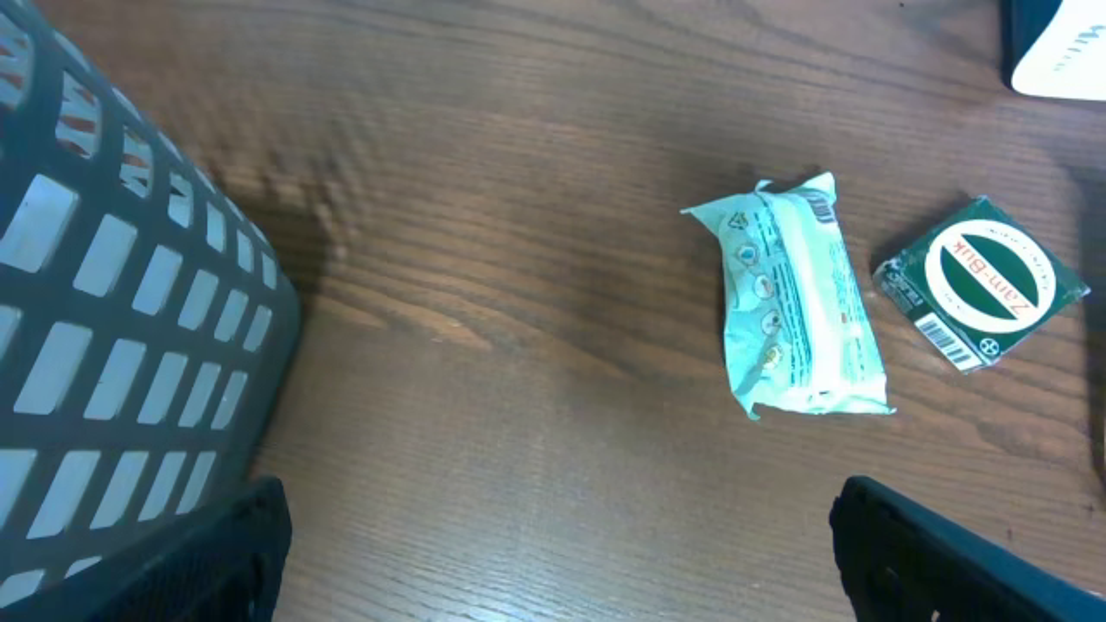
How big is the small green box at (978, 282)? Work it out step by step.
Physical span ≈ 6.4 cm
Edge pixels: (918, 327), (1034, 242)
Span in the image = √((1034 - 918)² + (327 - 242)²) = 144 px
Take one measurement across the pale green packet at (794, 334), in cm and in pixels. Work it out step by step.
Physical span ≈ 11.0 cm
Edge pixels: (756, 188), (816, 414)
Span in the image = √((816 - 756)² + (414 - 188)²) = 234 px
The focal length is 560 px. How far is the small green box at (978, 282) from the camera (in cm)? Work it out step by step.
Distance = focal length × physical span / span in the image = 560 × 6.4 / 144 = 24.9 cm
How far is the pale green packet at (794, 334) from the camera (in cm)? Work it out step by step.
Distance = focal length × physical span / span in the image = 560 × 11.0 / 234 = 26.3 cm
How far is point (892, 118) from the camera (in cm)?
31.6
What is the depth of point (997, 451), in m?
0.26
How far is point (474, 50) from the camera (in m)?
0.36
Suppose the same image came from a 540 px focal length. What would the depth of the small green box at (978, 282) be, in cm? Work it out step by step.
Distance = focal length × physical span / span in the image = 540 × 6.4 / 144 = 24.0 cm
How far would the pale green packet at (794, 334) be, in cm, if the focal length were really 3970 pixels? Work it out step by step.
Distance = focal length × physical span / span in the image = 3970 × 11.0 / 234 = 186.6 cm
